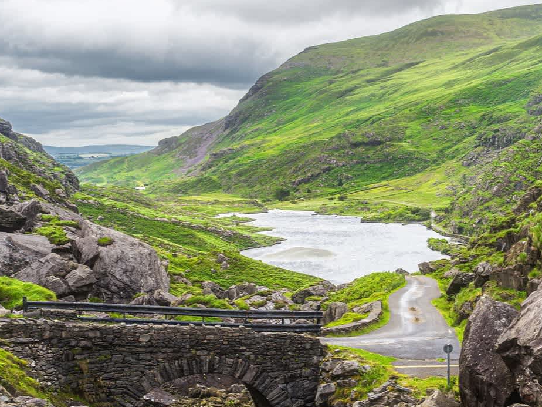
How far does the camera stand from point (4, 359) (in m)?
28.4

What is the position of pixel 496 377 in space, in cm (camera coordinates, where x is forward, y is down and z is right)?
(2157, 632, 821)

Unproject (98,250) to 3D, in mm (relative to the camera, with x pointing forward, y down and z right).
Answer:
(63247, 4703, -17048)

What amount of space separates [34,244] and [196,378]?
23191mm

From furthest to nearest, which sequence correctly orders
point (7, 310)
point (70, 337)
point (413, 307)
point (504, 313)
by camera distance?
point (413, 307) → point (7, 310) → point (70, 337) → point (504, 313)

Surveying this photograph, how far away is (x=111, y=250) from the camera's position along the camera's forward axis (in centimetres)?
6406

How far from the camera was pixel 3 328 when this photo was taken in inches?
1231

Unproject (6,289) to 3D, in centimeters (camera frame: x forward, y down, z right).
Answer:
(4885, 659, -1995)

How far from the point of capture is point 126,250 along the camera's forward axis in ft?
213

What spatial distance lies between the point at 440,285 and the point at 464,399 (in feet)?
155

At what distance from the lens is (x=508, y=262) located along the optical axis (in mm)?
49669

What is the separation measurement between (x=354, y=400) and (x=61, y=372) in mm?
15490

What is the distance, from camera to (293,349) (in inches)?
1429

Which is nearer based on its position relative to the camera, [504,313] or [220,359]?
[504,313]

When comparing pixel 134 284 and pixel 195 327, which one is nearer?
pixel 195 327

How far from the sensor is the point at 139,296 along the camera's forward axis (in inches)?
2394

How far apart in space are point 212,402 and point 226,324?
806 cm

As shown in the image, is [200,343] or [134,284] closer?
[200,343]

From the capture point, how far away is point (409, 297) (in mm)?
62635

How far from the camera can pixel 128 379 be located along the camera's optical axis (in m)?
33.6

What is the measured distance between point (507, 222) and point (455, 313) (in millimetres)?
22433

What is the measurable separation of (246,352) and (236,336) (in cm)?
118

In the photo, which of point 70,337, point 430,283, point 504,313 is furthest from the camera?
point 430,283
